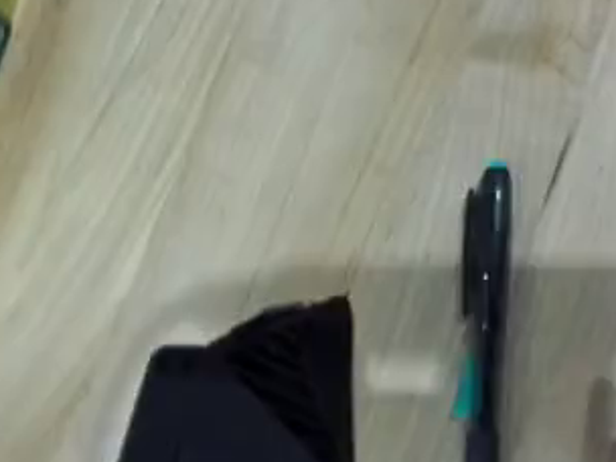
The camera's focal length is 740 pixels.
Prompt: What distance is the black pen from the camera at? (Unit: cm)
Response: ~25.3 centimeters

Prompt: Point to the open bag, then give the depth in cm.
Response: No open bag in view, so I can't say.

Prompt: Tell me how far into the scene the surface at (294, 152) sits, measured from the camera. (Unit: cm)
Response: ~28.7 centimeters

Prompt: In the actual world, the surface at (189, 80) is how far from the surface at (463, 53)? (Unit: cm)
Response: ~10.9 centimeters

